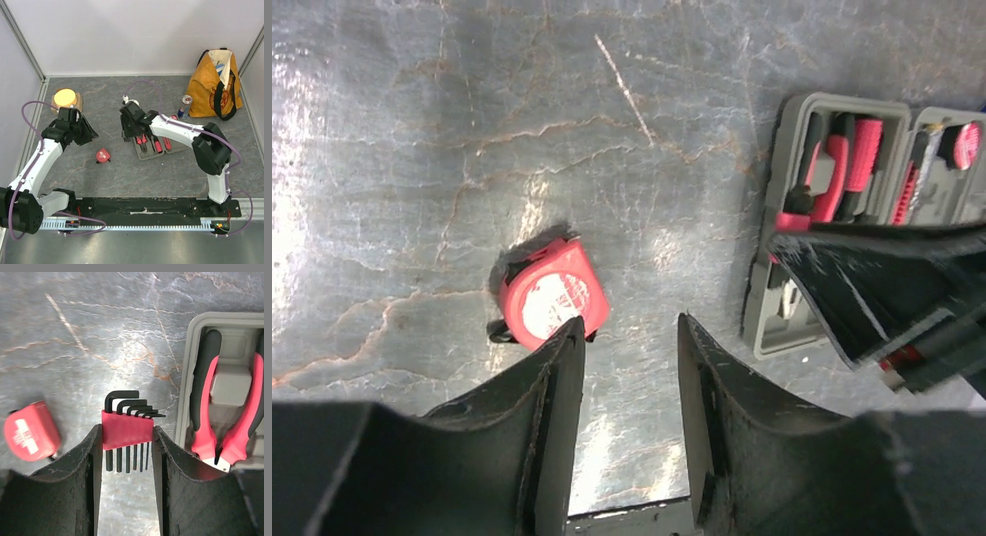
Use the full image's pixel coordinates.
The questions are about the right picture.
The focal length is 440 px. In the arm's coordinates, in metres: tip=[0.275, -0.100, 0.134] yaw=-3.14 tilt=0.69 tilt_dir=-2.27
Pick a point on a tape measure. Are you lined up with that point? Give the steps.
Tape measure: at (551, 295)
Spot straight below the gripper: (529, 237)
Offset right in the picture ≈ 0.004 m
Offset up in the picture ≈ -0.030 m
Picture right, in the arm's axes = (cos(yaw), sin(yaw)) = (cos(-3.14), sin(-3.14)) = (-1.000, -0.002)
Picture up, in the arm's axes = (-sin(yaw), cos(yaw)) = (0.002, -1.000)
Move = offset right * picture right + offset up * picture up = 0.004 * (-1.000, -0.002) + (-0.030) * (0.002, -1.000) = (-0.004, 0.030) m
New position = tip + move = (0.275, -0.100) + (-0.004, 0.030) = (0.271, -0.070) m
Length of the move = sqrt((-0.004)^2 + 0.030^2) = 0.030 m
Lined up (within 0.02 m)? 0.030 >= 0.02, so no
